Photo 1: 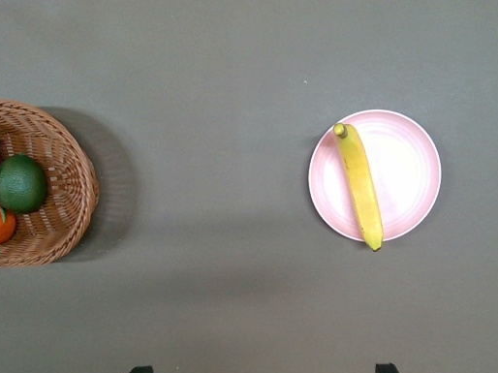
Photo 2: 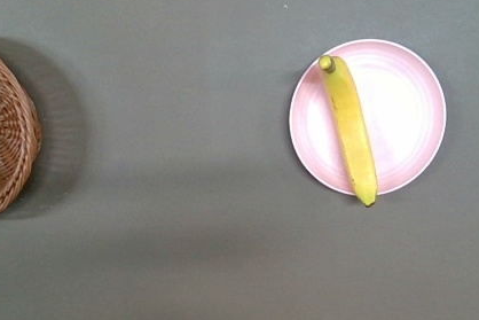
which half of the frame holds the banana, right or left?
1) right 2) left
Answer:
1
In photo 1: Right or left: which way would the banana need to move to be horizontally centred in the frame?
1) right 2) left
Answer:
2
